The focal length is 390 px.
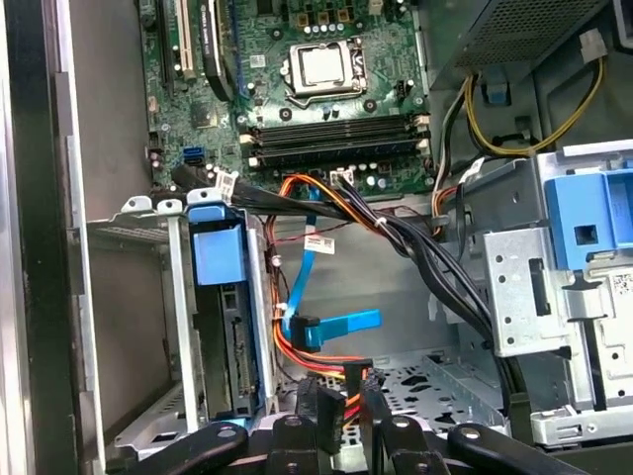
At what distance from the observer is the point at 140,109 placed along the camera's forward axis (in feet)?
1.098

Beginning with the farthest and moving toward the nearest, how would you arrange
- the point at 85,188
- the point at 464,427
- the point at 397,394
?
the point at 397,394
the point at 85,188
the point at 464,427

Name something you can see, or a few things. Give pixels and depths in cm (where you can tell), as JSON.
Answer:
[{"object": "black connector", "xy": [321, 403]}, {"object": "blue flat cable", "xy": [341, 325]}, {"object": "disk", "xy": [224, 335], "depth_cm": 19.8}]

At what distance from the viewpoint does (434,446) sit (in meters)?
0.108

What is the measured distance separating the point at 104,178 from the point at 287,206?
0.122 meters

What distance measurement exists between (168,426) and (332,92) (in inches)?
11.17

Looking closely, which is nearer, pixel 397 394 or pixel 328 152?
pixel 397 394

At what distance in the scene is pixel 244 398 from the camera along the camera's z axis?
0.642 feet

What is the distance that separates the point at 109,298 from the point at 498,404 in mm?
244

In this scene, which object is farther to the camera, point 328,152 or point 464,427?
point 328,152

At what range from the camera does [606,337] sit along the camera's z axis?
19.2cm

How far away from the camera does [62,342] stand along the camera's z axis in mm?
174

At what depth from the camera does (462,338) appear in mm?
332

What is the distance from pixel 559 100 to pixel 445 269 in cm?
19.6

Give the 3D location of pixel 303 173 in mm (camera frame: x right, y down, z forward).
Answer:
(-10, -59, 334)

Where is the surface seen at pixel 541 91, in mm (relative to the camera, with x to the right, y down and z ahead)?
(206, -138, 353)

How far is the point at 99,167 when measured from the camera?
25.0cm

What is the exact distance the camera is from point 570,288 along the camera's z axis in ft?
0.632
